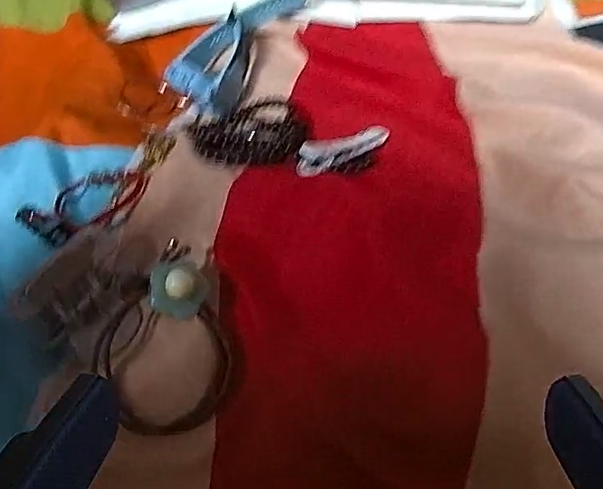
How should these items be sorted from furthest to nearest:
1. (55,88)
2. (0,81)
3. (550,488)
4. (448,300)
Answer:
1. (0,81)
2. (55,88)
3. (448,300)
4. (550,488)

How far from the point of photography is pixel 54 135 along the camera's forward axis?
1.007 feet

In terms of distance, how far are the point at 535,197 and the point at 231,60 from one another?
21.0 cm

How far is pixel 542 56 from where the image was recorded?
0.891 feet

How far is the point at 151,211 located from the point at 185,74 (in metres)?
0.115

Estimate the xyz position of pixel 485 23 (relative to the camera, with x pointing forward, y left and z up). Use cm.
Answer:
(30.3, -12.2, 14.9)

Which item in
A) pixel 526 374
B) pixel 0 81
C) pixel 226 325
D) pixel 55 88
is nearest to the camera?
pixel 526 374

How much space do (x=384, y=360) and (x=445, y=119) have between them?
15.9cm

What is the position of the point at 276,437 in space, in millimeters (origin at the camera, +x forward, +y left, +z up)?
(171, 9, -68)

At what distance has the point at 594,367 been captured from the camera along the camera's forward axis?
0.146 meters

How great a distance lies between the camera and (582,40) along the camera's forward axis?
26.8 cm

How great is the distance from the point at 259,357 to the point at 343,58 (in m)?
0.211

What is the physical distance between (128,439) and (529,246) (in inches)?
6.85

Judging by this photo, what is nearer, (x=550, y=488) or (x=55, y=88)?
(x=550, y=488)

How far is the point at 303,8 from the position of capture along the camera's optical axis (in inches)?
13.47

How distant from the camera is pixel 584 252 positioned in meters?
0.171

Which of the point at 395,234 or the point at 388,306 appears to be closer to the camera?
the point at 388,306

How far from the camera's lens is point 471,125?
263 millimetres

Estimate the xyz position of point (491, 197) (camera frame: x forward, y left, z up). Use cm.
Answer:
(22.9, -9.0, 2.2)

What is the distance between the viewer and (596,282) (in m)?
0.161

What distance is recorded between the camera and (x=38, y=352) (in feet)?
0.702

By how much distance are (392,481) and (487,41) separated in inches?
10.59

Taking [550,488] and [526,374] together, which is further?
[526,374]
